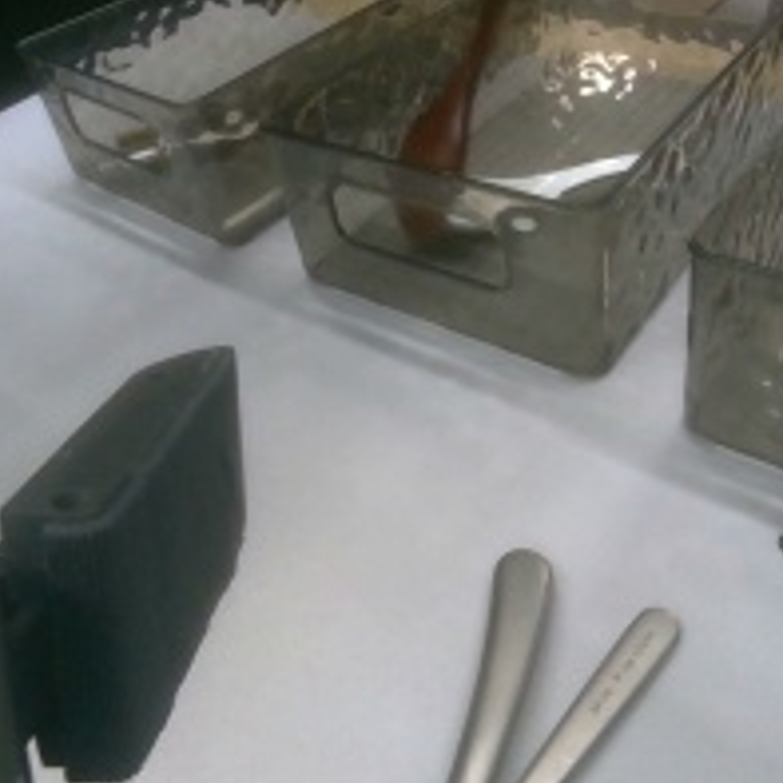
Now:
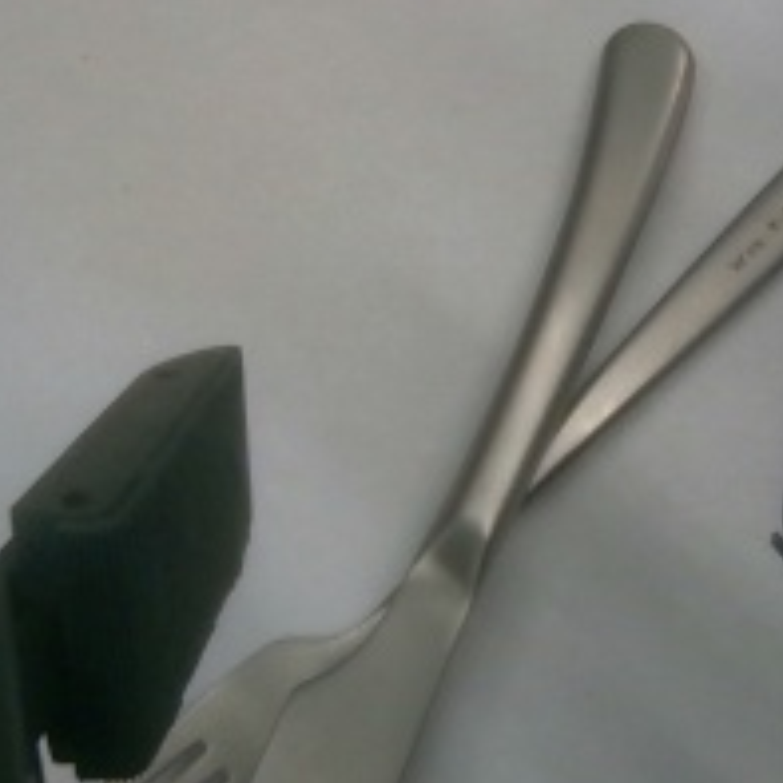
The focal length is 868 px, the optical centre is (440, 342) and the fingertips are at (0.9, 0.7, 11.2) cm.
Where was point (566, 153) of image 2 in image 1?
[474, 638]
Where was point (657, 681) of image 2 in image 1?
out of view
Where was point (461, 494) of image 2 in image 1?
out of view
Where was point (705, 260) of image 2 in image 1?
[575, 707]
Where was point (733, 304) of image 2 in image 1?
[597, 739]
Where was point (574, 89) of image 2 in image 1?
[478, 597]
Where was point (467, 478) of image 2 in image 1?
out of view
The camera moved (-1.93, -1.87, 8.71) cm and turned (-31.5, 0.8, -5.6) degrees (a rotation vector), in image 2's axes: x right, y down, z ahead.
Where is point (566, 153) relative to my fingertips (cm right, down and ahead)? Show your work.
Match in image 1: (474, 638)
Lens distortion: small
Corrected for the turn = (474, 638) rotated by (31.5, -0.8, 5.6) degrees = (456, 149)
Disparity in x = 456 - 566 = -110 px
Pixels from centre = 456 - 440 = 16 px
Depth = (focal length * move right - pixels from centre * move ahead) / disparity = (868 * (-1.93) - 16 * 8.71) / (-110) = (-1675.24 - 139.36) / (-110) = -1814.6 / (-110) = 16.5 cm
Right of the camera = (x - centre x) * depth / focal length = (566 - 440) * 16.5 / 868 = 2.4 cm
Down from the camera = (y - centre y) * depth / focal length = (153 - 342) * 16.5 / 868 = -3.6 cm
From the fingertips = (right, down, depth) - fingertips = (2.4, -3.6, 16.5) - (0.9, 0.7, 11.2) = (1.5, -4.3, 5.3) cm
Between the fingers? no
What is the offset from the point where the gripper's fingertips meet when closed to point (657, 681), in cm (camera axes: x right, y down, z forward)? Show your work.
Match in image 1: out of view, so can't triangulate
Depth ≈ 13.8 cm
Right of the camera = (x - centre x) * depth / focal length = (657 - 440) * 13.8 / 868 = 3.5 cm
Down from the camera = (y - centre y) * depth / focal length = (681 - 342) * 13.8 / 868 = 5.4 cm
From the fingertips = (right, down, depth) - fingertips = (3.5, 5.4, 13.8) - (0.9, 0.7, 11.2) = (2.6, 4.7, 2.6) cm
Between the fingers? no
